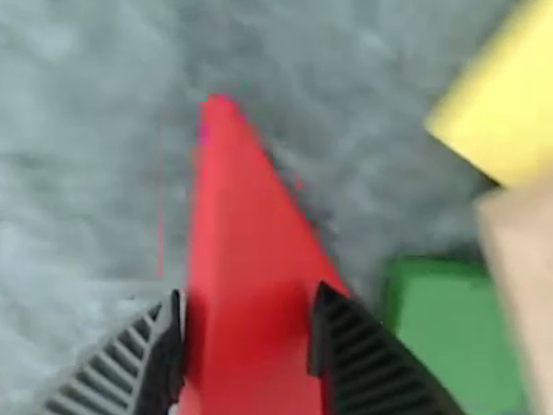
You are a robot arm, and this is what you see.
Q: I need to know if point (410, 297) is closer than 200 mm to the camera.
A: yes
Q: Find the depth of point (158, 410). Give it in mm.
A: 99 mm
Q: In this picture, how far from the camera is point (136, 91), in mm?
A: 119 mm
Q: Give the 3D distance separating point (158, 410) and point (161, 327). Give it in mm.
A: 14 mm
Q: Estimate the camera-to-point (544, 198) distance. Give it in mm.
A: 114 mm
